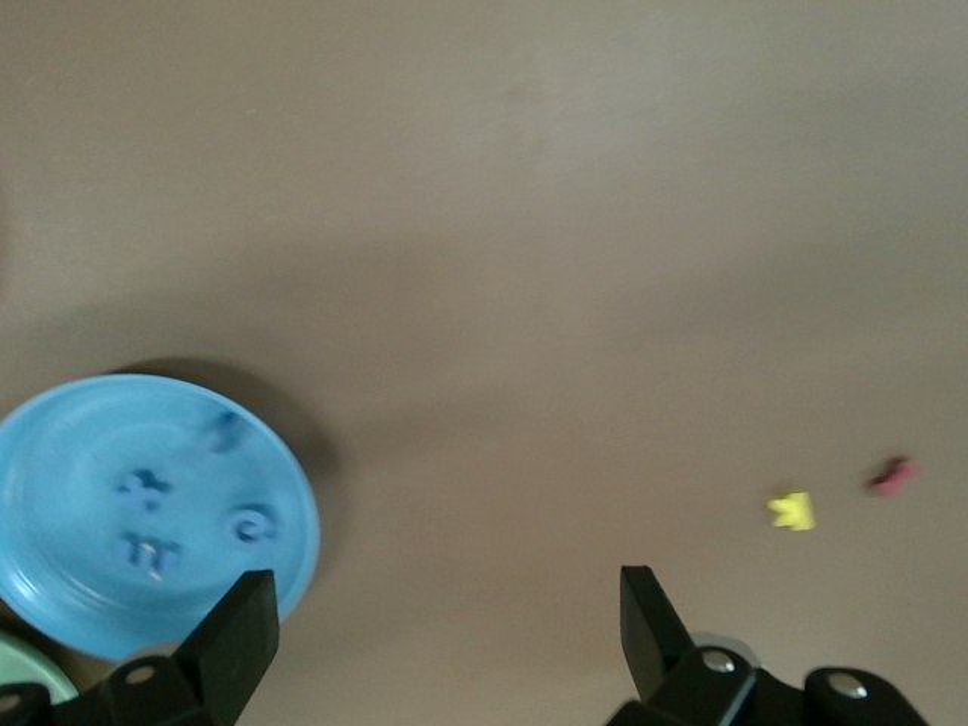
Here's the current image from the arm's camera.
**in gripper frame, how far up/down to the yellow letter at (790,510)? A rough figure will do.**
down 77 mm

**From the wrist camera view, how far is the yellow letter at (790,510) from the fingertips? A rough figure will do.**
356 mm

